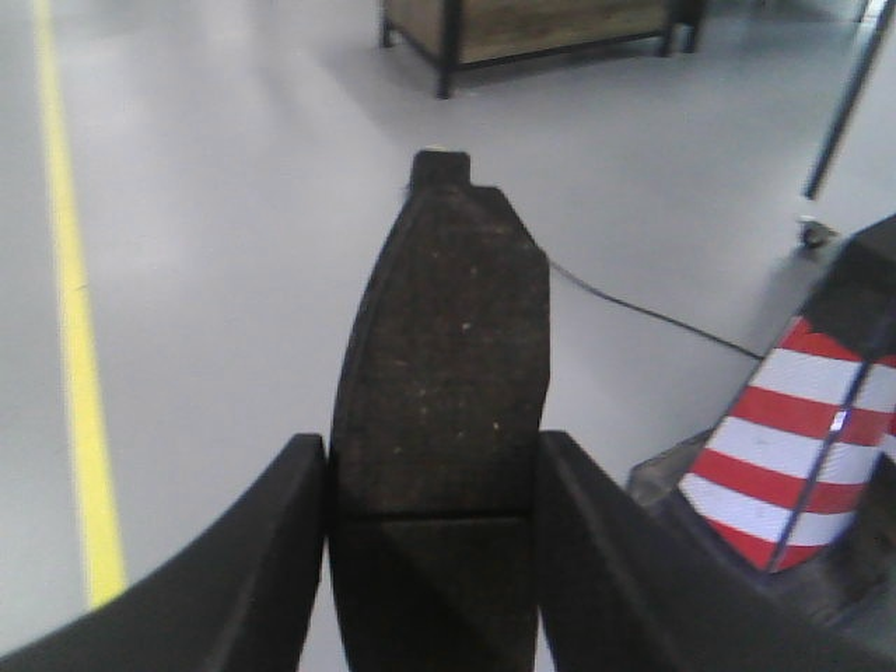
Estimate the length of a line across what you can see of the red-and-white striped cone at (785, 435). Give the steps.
Physical size ≈ 22.1 cm
Opposite edges: (736, 402), (863, 488)
Size in pixels = sqrt((863 - 736)^2 + (488 - 402)^2) = 153 px
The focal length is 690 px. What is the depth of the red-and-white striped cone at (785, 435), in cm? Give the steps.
Depth = focal length * physical size / size in pixels = 690 * 22.1 / 153 = 99.7 cm
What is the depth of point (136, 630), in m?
0.070
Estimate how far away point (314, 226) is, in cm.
195.4
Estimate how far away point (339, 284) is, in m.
1.750
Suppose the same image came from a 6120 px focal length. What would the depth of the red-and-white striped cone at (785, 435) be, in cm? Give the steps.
Depth = focal length * physical size / size in pixels = 6120 * 22.1 / 153 = 884.0 cm
